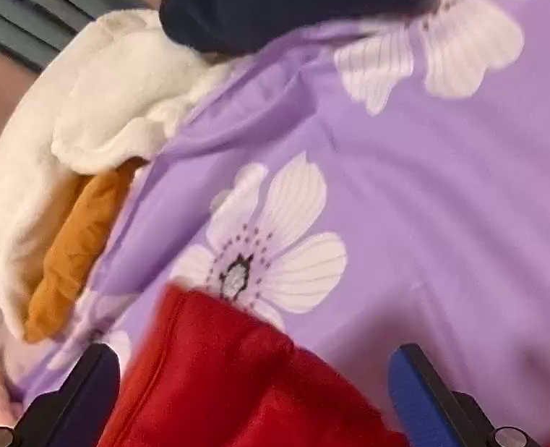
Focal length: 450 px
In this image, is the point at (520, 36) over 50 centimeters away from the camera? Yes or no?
No.
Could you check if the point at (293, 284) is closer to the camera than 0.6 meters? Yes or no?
Yes.
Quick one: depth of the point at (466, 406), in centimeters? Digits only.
8.2
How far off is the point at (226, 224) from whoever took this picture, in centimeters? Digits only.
44.0
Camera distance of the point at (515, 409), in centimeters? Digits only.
16.5
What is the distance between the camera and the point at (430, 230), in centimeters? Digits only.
25.2
